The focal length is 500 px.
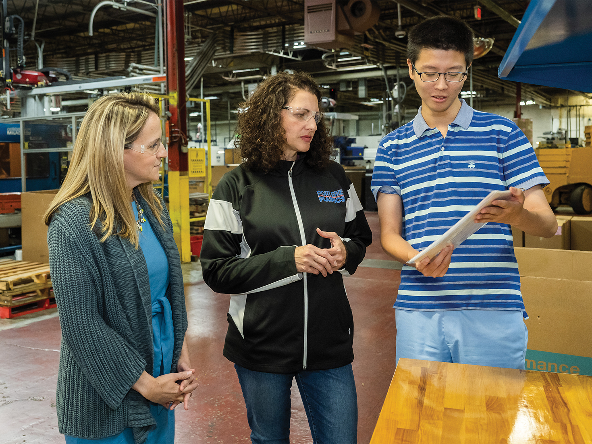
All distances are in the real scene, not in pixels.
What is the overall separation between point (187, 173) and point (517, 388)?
20.7 ft

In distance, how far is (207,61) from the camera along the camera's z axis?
10.9m

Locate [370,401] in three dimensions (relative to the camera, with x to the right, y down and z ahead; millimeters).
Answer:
(468, 1127, 3110)

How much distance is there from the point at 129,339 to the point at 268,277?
0.44 m

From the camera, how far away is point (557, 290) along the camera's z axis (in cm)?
250

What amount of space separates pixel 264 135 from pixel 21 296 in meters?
4.55

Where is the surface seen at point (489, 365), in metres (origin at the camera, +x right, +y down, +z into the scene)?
(0.60, 0.45, 1.55)

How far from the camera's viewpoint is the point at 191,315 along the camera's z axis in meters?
4.97

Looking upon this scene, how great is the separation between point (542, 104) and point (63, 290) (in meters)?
23.8

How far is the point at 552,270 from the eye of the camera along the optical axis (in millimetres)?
2771

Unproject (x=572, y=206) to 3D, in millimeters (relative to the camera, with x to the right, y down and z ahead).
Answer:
(5708, -312, 10238)

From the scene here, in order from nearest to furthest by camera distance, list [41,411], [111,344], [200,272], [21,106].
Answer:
1. [111,344]
2. [41,411]
3. [200,272]
4. [21,106]

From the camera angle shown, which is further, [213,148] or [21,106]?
[213,148]

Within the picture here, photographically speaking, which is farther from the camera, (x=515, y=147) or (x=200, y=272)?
(x=200, y=272)

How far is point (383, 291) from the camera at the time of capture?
5830mm

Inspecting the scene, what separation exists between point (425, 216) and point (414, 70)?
497 mm

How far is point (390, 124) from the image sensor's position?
13.0 meters

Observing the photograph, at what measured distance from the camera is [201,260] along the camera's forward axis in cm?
167

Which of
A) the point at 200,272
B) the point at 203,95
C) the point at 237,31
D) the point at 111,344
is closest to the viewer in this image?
the point at 111,344

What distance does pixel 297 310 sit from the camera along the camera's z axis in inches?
63.2

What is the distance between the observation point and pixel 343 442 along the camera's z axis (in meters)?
1.63

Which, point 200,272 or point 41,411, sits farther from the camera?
point 200,272

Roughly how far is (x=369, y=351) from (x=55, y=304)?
3514 mm
